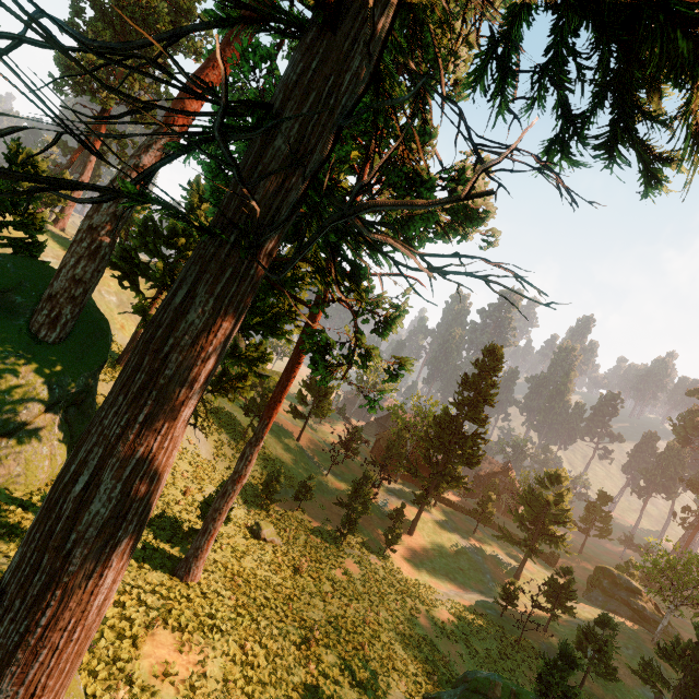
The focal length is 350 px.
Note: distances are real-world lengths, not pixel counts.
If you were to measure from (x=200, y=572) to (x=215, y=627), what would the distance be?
10.7 ft

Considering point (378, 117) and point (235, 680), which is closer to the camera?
point (378, 117)

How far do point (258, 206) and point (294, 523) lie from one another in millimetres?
28944

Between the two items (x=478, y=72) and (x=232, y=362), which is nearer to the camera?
(x=478, y=72)

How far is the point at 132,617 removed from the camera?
35.9 feet

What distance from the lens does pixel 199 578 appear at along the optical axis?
15.0m

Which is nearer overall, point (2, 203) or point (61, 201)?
point (2, 203)

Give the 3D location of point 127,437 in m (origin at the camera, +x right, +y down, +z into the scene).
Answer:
(-3.63, 1.44, 5.71)

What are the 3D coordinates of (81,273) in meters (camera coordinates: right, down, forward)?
(-12.23, -3.46, 15.95)

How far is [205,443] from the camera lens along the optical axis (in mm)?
29375

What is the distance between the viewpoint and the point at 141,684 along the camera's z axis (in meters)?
9.34

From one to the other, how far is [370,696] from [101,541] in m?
14.8

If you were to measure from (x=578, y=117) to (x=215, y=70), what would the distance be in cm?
1736

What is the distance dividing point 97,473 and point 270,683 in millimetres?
11246

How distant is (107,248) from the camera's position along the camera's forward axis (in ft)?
54.3

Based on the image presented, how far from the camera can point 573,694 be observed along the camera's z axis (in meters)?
18.4

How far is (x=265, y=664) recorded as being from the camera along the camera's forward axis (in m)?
12.4

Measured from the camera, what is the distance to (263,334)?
19.6 m

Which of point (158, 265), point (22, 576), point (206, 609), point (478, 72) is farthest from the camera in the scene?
point (158, 265)

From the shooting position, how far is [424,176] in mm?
10258

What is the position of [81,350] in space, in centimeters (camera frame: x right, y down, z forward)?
(-1310, 3, 1708)

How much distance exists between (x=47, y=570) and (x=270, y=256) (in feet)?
20.4

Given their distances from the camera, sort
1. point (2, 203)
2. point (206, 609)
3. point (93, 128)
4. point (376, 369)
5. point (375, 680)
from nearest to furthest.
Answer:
point (206, 609)
point (375, 680)
point (2, 203)
point (93, 128)
point (376, 369)
